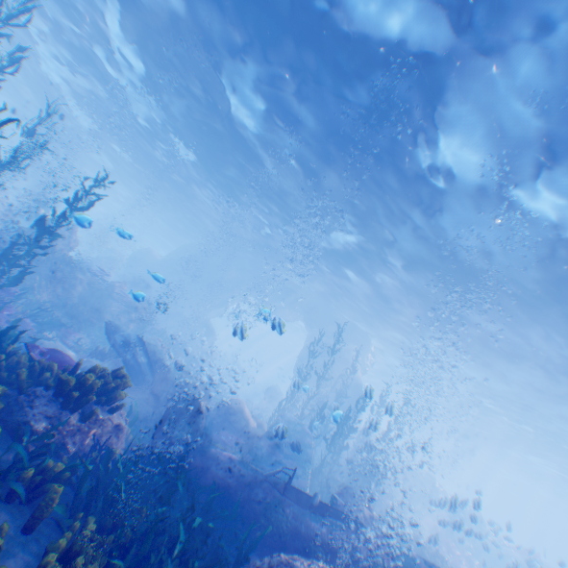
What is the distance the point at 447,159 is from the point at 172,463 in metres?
12.3

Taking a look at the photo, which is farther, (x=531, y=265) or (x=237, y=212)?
(x=237, y=212)

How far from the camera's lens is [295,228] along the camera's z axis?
21274 millimetres

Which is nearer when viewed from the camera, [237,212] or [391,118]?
[391,118]

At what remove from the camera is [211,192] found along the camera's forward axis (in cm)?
2407

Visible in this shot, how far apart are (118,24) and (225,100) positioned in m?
5.84

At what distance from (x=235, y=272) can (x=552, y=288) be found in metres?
26.4

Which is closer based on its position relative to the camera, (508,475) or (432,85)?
(432,85)

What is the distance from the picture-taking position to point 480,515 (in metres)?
27.1

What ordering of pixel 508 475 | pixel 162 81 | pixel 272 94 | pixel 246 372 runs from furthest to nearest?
1. pixel 508 475
2. pixel 246 372
3. pixel 162 81
4. pixel 272 94

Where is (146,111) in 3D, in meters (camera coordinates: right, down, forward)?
(-8.61, -10.82, 19.14)

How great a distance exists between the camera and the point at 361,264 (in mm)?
20415

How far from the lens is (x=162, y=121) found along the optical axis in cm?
1902

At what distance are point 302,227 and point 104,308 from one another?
1309 centimetres

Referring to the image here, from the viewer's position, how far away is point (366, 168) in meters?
12.9

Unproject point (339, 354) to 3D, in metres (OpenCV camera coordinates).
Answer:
(5.16, 6.43, 28.50)

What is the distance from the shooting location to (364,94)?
1017 cm

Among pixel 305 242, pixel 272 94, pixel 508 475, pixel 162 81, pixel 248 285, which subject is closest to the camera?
pixel 272 94

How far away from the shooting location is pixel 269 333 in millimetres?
77263

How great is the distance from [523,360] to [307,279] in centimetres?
1686

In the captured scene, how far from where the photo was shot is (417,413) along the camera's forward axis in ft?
187

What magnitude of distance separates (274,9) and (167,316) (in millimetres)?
27927

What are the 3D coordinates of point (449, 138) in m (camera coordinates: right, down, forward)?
(5.40, -4.75, 9.85)
